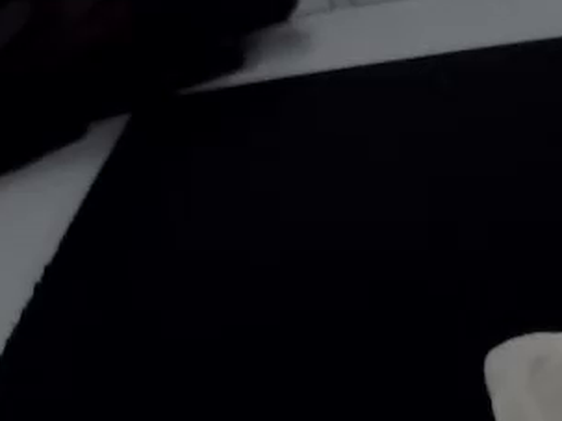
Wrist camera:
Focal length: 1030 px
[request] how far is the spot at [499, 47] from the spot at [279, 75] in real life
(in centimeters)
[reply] 21.1 cm
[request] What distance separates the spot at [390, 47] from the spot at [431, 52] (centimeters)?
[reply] 5.2 cm
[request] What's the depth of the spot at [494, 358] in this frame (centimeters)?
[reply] 46.0 cm
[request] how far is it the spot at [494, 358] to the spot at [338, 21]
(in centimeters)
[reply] 66.5 cm
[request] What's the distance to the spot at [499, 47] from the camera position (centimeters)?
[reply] 85.2 cm
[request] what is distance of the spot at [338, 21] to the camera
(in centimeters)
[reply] 106.7 cm
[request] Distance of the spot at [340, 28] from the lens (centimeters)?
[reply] 103.8 cm
